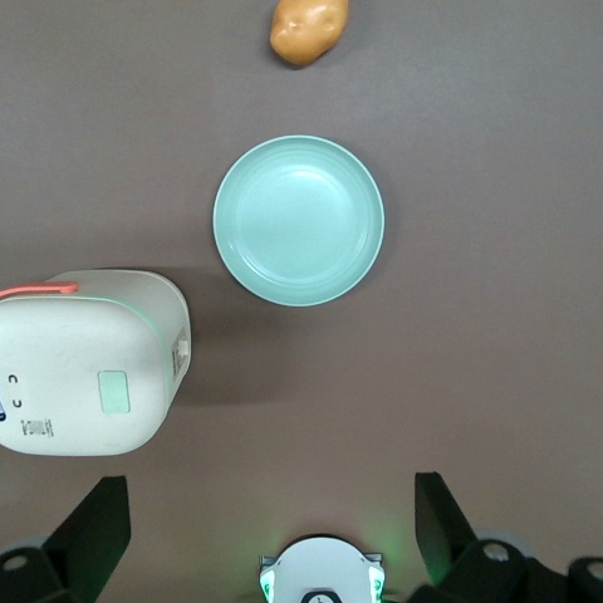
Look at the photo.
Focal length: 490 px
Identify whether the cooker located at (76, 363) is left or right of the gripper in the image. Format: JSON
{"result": "left"}
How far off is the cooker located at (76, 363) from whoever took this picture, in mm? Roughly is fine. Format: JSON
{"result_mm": 445}
